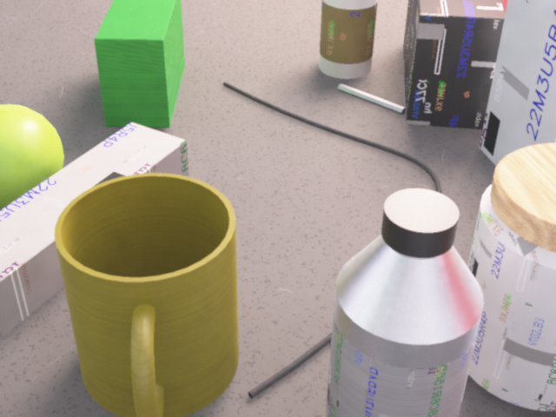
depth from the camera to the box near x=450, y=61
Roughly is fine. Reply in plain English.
Looking through the camera, the box near x=450, y=61 is about 0.62 metres away.

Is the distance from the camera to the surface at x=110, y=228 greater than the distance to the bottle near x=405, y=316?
Yes

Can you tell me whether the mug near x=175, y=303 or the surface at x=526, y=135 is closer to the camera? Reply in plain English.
When the mug near x=175, y=303 and the surface at x=526, y=135 are compared by distance to the camera, the closer is the mug near x=175, y=303.

